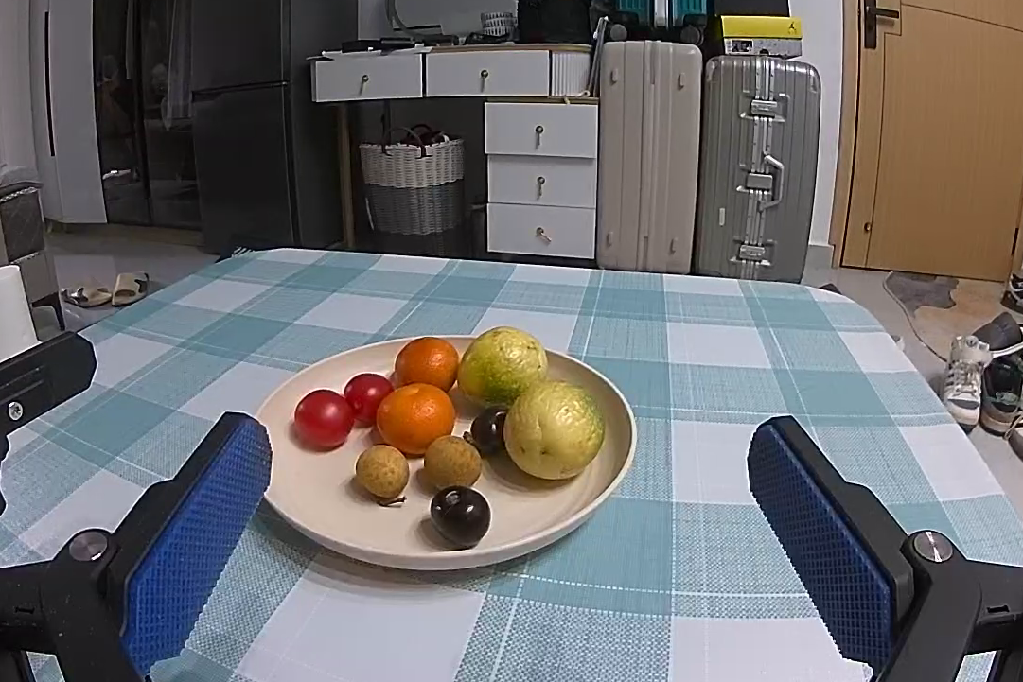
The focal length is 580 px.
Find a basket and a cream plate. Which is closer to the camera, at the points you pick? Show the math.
Basket: at (412, 177), depth: about 193.7 cm
Cream plate: at (317, 493), depth: about 26.4 cm
Compare the depths: 26.4 < 193.7
Closer: cream plate
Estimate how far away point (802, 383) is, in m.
0.38
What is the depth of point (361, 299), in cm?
54.7
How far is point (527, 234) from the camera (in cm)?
194.7
